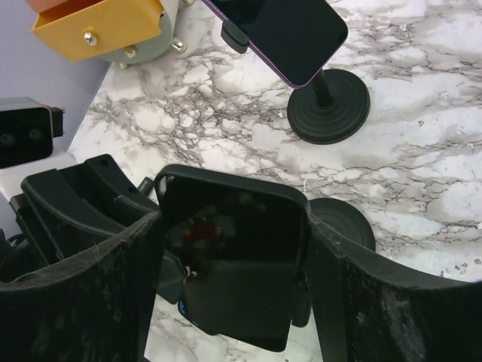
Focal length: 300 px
The lateral shift required before the jaws line up with the phone at (295, 35) is 49 millimetres to the right.
To be level with the phone at (295, 35), the gripper must still advance 163 millimetres.
